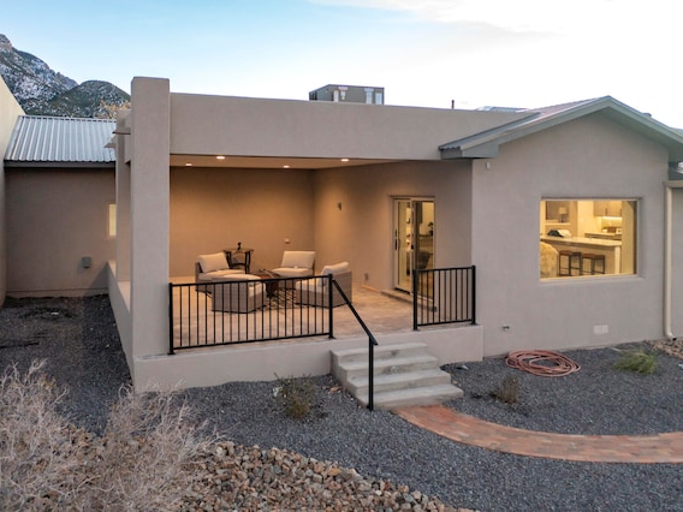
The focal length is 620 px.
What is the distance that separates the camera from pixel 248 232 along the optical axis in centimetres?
1685

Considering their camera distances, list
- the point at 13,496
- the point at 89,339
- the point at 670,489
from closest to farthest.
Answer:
1. the point at 13,496
2. the point at 670,489
3. the point at 89,339

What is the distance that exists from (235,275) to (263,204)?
460 cm

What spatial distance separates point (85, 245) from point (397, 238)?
27.3 ft

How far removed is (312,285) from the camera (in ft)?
40.1

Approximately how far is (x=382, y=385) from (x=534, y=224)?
4297 millimetres

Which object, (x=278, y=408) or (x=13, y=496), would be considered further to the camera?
(x=278, y=408)

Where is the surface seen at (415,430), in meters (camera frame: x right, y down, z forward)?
(0.88, 2.07, 7.36)

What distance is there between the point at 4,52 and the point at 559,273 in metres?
69.2

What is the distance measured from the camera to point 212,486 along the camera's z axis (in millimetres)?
5899

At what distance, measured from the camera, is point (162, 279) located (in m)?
8.76

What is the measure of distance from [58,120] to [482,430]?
1762 cm

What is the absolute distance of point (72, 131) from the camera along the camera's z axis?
1886 centimetres

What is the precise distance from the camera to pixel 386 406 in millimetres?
8101

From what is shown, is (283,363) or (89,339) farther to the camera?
(89,339)

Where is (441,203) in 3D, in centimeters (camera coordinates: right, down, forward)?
(183, -95, 1129)

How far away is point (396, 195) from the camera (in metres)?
13.2

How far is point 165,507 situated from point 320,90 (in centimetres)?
872

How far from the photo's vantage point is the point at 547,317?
431 inches

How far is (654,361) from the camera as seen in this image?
1014 cm

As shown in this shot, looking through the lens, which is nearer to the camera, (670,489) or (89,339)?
(670,489)

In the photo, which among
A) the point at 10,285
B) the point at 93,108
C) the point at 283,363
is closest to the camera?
the point at 283,363

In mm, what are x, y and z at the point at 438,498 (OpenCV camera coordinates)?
(890, 2226, 5702)
